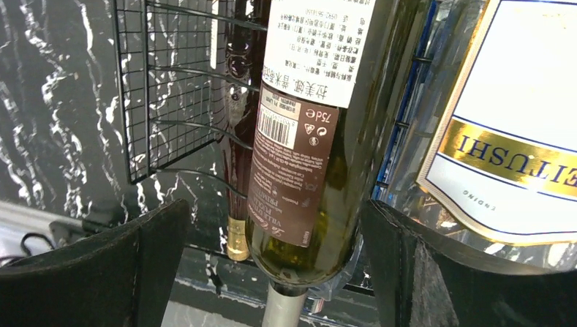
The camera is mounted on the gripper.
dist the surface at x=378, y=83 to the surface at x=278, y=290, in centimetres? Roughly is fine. 15 cm
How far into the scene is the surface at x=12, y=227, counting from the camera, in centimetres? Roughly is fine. 60 cm
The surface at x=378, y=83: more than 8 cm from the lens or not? yes
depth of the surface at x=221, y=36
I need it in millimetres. 251 mm
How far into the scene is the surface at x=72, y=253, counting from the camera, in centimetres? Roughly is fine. 8 cm
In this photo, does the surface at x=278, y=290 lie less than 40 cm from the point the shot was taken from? yes
